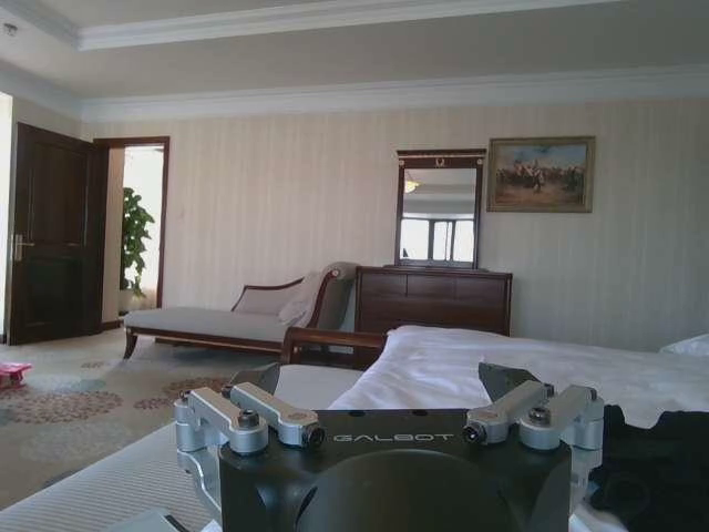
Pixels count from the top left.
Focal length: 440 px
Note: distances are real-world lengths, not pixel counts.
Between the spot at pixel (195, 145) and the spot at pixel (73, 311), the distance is 2.06 m.
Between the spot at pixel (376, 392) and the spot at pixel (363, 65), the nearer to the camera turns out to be the spot at pixel (376, 392).
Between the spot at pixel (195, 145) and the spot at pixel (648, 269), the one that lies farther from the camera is the spot at pixel (195, 145).
